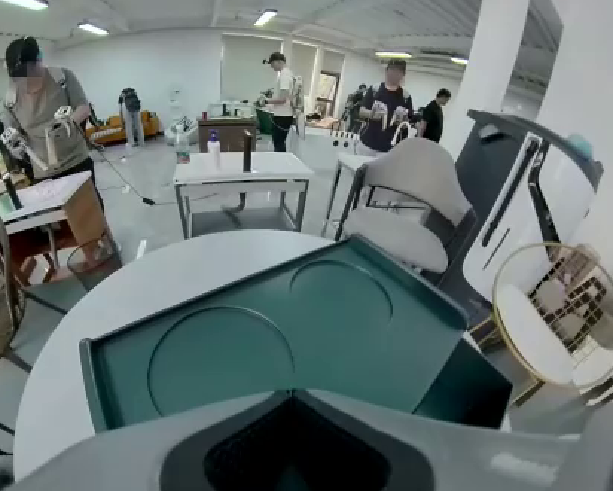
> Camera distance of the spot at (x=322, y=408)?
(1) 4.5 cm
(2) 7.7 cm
(2)
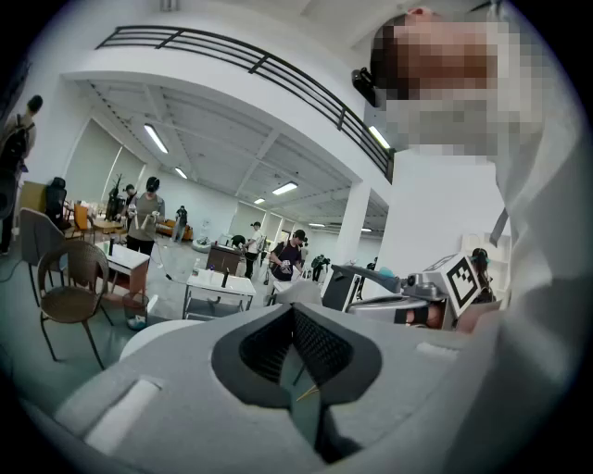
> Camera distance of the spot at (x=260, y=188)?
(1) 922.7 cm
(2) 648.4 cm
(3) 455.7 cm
(3)
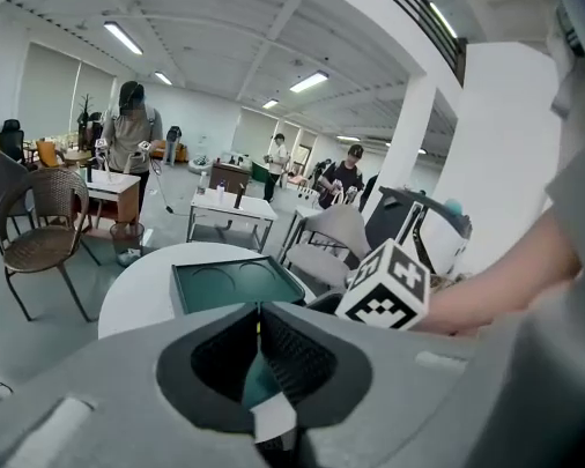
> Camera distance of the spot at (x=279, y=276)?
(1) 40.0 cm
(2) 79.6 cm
(1)
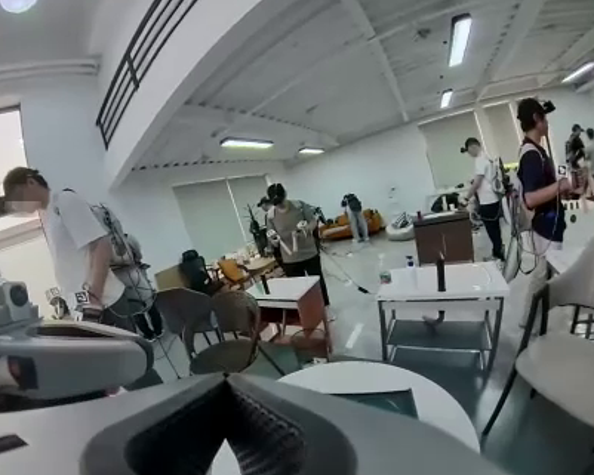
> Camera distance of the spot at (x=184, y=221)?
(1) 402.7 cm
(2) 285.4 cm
(1)
